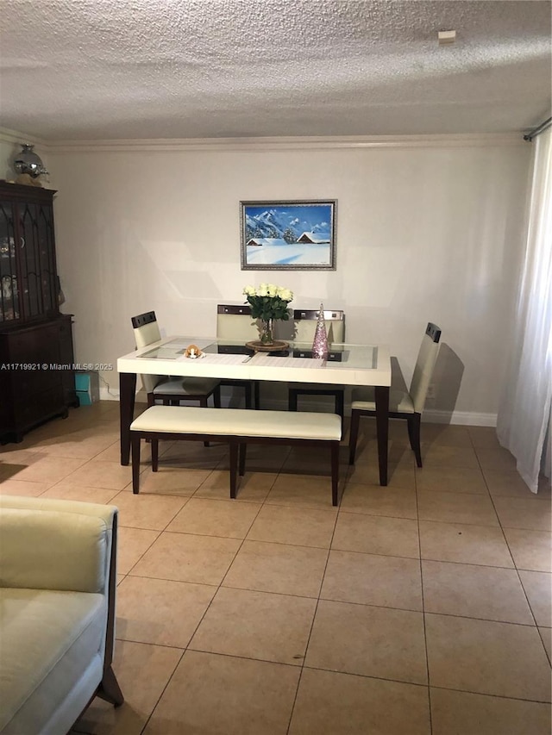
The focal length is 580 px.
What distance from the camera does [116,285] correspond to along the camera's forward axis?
5.12 metres

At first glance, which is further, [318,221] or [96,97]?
[318,221]

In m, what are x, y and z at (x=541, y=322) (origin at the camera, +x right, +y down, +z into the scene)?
(1.62, -0.27, 3.54)

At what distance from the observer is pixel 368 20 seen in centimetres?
222

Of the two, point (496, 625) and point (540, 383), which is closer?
point (496, 625)

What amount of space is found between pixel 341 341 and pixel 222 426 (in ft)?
4.61

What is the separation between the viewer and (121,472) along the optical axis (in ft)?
12.2

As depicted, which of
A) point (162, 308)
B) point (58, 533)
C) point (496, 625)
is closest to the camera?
point (58, 533)

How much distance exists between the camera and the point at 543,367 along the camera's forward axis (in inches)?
136

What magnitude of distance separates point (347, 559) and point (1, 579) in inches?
60.9

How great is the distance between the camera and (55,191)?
4.75 meters

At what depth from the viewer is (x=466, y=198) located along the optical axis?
4.43 metres

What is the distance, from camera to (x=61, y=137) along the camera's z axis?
4766 millimetres

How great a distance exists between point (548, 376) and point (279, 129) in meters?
2.55

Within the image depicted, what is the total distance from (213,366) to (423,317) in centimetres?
203

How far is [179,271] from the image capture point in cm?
499

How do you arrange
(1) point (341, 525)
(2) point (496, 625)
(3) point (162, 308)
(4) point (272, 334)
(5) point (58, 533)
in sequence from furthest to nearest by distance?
1. (3) point (162, 308)
2. (4) point (272, 334)
3. (1) point (341, 525)
4. (2) point (496, 625)
5. (5) point (58, 533)

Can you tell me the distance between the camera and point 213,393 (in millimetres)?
4402

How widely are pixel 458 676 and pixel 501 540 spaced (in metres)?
1.08

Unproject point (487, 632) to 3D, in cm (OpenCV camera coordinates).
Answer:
(81, 101, 221)

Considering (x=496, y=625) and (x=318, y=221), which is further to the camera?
(x=318, y=221)

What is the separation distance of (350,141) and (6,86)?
7.96ft

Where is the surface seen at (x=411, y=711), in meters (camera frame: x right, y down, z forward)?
(0.43, 1.09, 1.84)
